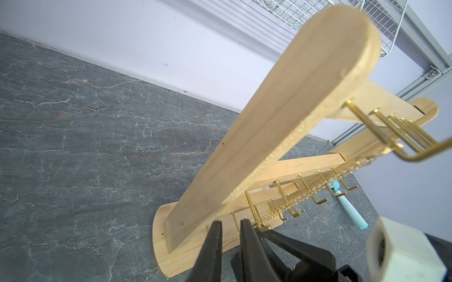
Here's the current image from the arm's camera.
Prompt: Is the hook near (320, 174) left or right of the robot hand?
A: left
B: right
Response: B: right

Prompt: what is distance of the hook near (320, 174) to the camera
A: 12 centimetres
B: 20 centimetres
C: 8 centimetres
Response: B: 20 centimetres

